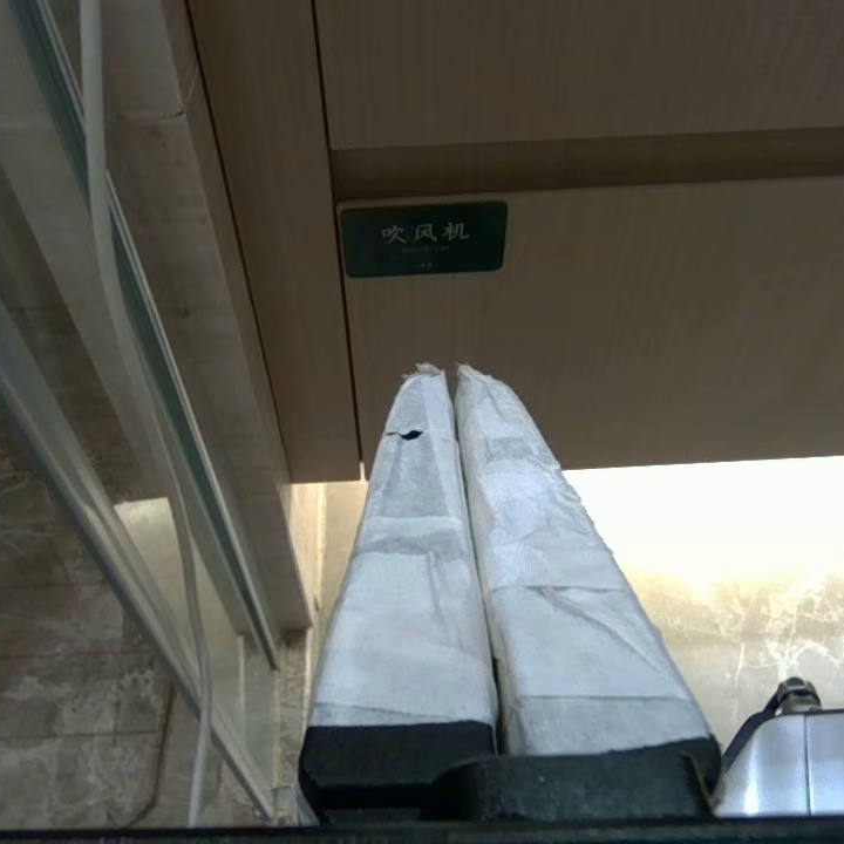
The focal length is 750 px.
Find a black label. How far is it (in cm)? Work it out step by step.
Pixel: (401, 238)
Edges: (342, 243), (504, 235)
Size in pixels = √((504 − 342)² + (243 − 235)²) = 162 px
Real size ≈ 10.0 cm
Depth = focal length × real size ÷ size in pixels = 750 × 10.0 ÷ 162 = 46.3 cm
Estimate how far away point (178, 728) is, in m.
0.699
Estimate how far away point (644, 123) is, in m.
0.412
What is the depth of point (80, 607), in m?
0.782
